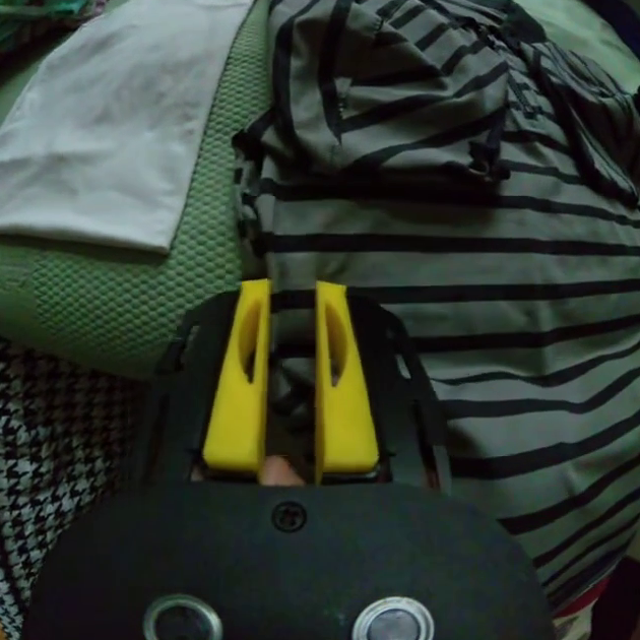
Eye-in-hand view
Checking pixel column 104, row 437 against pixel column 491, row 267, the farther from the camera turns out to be pixel column 104, row 437.
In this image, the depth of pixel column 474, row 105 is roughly 0.192 meters.
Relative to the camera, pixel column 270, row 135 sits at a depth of 0.184 meters.
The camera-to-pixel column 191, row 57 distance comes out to 0.191 meters.
